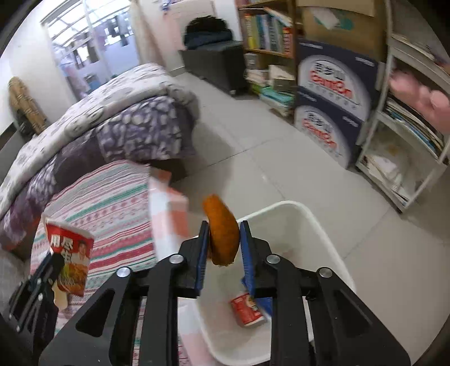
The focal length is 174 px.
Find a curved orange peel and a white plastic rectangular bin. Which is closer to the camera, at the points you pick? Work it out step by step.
Curved orange peel: at (221, 230), depth: about 10.6 cm
White plastic rectangular bin: at (291, 229), depth: about 31.2 cm
Comparison: 10.6 < 31.2
Closer to the camera: curved orange peel
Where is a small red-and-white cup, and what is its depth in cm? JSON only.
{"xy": [248, 308], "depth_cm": 35.3}
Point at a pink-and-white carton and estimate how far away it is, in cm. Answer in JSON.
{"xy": [168, 208], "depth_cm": 31.7}
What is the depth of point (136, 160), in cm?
51.4
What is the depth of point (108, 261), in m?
0.26
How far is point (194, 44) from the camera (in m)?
1.23
